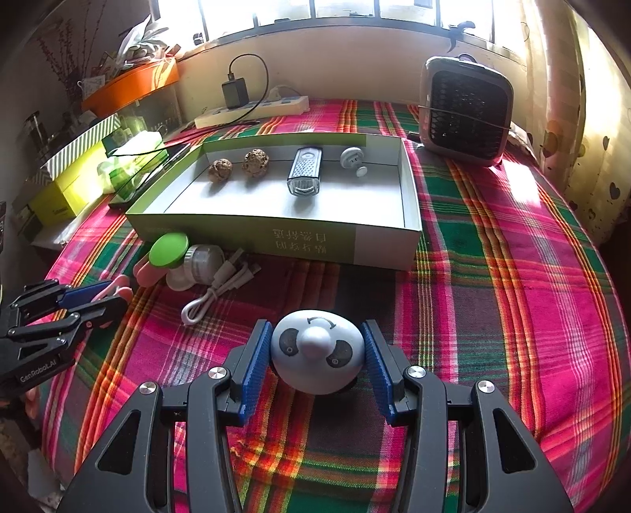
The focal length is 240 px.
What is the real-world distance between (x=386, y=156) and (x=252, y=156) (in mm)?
138

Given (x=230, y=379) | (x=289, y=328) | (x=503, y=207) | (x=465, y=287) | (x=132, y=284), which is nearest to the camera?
(x=230, y=379)

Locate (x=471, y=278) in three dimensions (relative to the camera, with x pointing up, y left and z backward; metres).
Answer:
(-0.009, -0.109, -0.143)

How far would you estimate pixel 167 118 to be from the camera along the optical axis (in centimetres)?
46.5

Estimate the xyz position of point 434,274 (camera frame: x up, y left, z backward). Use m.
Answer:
(-0.006, -0.080, -0.148)

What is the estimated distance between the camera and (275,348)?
0.353ft

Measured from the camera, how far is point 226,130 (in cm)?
39.5

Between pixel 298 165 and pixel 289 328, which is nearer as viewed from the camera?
pixel 289 328

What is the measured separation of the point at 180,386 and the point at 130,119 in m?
0.62

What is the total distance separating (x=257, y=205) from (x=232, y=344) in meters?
0.13

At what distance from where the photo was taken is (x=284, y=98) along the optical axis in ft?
1.38

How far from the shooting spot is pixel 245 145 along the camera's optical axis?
252 millimetres

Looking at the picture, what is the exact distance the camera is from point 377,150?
227mm

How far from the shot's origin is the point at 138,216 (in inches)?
6.56

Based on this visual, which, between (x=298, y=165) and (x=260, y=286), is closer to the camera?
(x=260, y=286)

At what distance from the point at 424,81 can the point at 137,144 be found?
1.491 feet

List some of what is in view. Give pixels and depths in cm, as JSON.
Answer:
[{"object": "open box", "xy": [409, 233], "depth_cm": 12.7}, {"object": "white knob", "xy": [352, 158], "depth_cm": 21.7}, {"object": "panda-faced dome", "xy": [318, 351], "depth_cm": 9.9}]

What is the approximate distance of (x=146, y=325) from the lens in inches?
5.54
